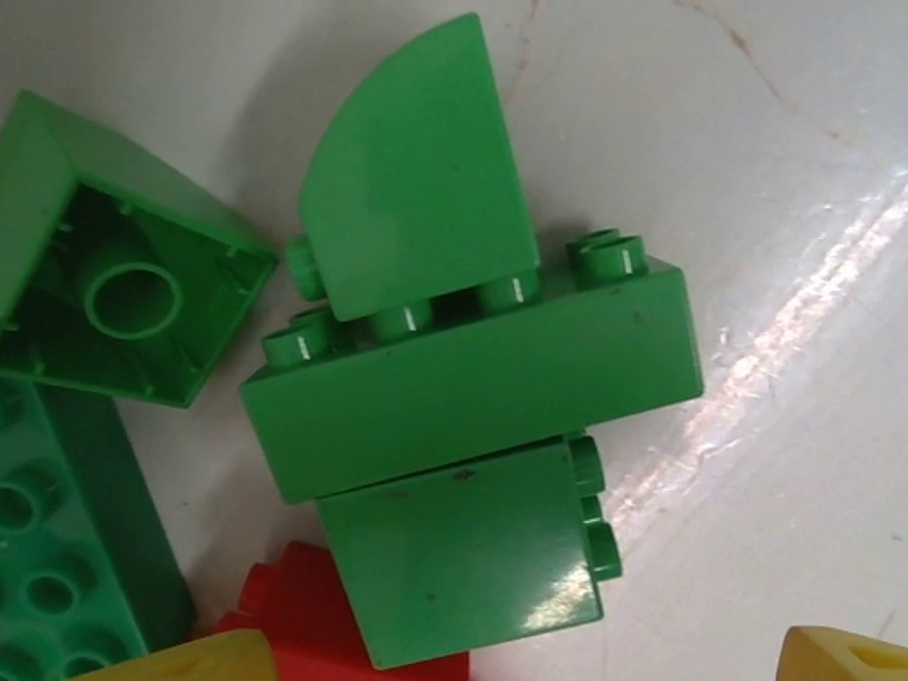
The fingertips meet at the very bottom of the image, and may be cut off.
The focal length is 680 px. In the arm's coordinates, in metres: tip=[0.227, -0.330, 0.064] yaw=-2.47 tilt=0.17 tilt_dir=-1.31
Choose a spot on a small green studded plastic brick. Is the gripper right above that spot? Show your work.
Small green studded plastic brick: at (114, 279)
Spot straight below the gripper: (519, 602)
Gap right in the picture ~ -0.060 m
Gap up in the picture ~ 0.052 m
Picture right, in the arm's axes = (cos(yaw), sin(yaw)) = (cos(-2.47), sin(-2.47)) = (-0.783, -0.622)
Picture up, in the arm's axes = (-sin(yaw), cos(yaw)) = (0.622, -0.783)
Move = gap right * picture right + gap up * picture up = -0.060 * (-0.783, -0.622) + 0.052 * (0.622, -0.783) = (0.079, -0.003) m
Target = tip + move = (0.227, -0.330) + (0.079, -0.003) = (0.306, -0.333) m
Length of the move = sqrt(0.079**2 + (-0.003)**2) = 0.079 m
Lined up (within 0.02 m)? 0.079 >= 0.02, so no
